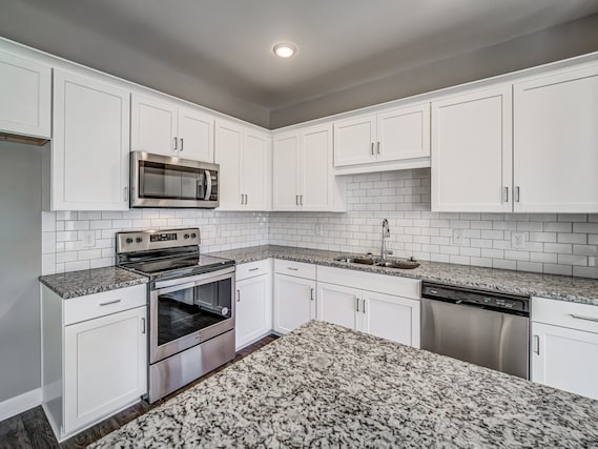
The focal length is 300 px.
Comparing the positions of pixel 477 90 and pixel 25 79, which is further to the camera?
pixel 477 90

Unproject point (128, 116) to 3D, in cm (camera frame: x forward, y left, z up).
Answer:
(226, 131, 83)

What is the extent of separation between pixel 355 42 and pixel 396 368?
2526 millimetres

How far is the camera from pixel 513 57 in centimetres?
249

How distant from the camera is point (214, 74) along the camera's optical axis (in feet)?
9.96

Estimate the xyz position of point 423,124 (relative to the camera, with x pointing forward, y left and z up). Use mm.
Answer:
(2529, -1046, 843)

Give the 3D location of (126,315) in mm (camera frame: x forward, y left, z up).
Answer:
(1977, 1158, -614)

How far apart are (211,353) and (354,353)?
1.91 meters

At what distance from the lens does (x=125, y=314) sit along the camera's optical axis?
197 centimetres

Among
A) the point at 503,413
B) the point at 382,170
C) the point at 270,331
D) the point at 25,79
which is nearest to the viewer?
the point at 503,413

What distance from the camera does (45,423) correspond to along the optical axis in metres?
1.97

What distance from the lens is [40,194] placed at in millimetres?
2106

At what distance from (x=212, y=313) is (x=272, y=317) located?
33.9 inches

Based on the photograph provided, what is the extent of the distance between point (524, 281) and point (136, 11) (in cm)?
331

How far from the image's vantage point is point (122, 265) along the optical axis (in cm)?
244

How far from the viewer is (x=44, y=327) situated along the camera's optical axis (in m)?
2.09

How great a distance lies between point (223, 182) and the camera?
302 cm

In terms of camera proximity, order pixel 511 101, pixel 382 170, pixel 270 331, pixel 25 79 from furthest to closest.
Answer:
pixel 270 331
pixel 382 170
pixel 511 101
pixel 25 79

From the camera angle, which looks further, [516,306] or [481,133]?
[481,133]

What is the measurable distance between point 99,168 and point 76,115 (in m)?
0.37

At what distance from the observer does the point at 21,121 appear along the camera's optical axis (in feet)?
5.79

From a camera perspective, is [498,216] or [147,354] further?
[498,216]

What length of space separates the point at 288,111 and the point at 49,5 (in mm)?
2481
